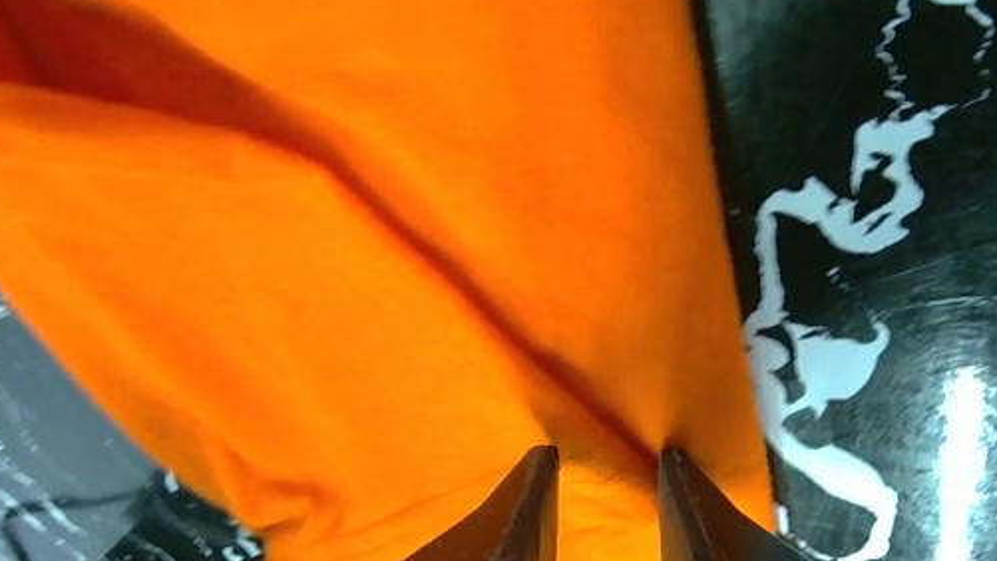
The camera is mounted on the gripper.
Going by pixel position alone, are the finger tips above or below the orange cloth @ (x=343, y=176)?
Below
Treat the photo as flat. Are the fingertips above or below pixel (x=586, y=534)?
Above
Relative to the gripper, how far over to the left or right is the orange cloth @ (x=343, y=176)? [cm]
Left: 4.3cm
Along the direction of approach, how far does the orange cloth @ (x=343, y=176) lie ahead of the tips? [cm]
2.6cm
